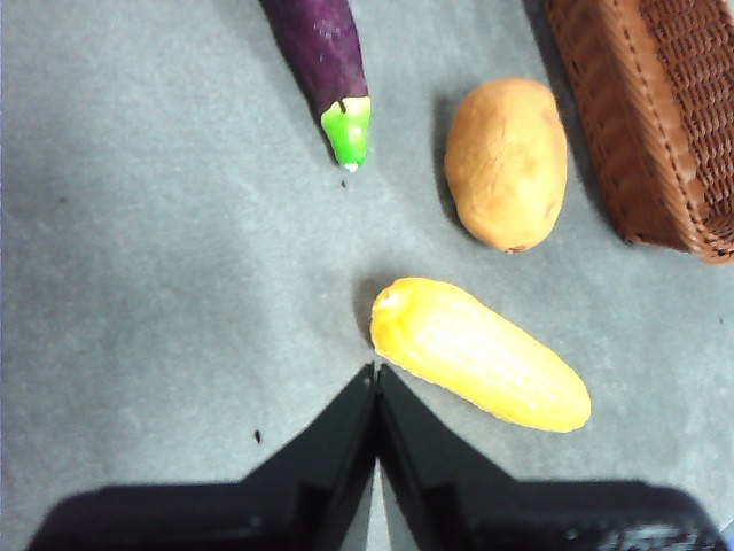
(1) Estimate the left/right move needed to align the gripper with the potato @ (506,167). Use centimetres. Just the number. Use signs: + is right.
Solution: 6.4
(2) Is the yellow corn cob @ (429,327) on the gripper's line, within 2 cm? Reply YES or NO.
Solution: NO
(3) To have my jaws aim straight at the eggplant @ (314,31), which way in my camera view: up or down?
Solution: up
(4) Should the end effector go left or right so it's aligned with the basket @ (633,66)?
Solution: right
(5) Left or right of the claw is the eggplant @ (314,31)?
Solution: left
